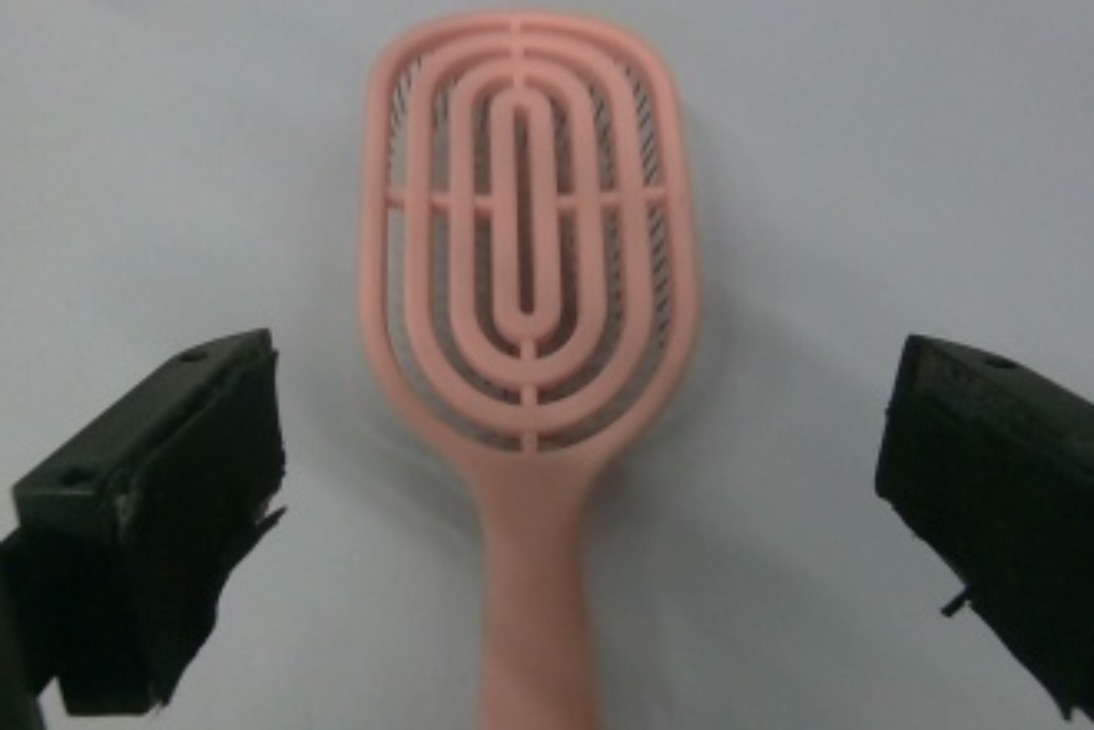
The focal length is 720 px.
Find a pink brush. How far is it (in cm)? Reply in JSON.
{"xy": [528, 263], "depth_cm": 16.0}
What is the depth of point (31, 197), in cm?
19.1
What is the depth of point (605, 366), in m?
0.152
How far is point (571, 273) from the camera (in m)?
0.160
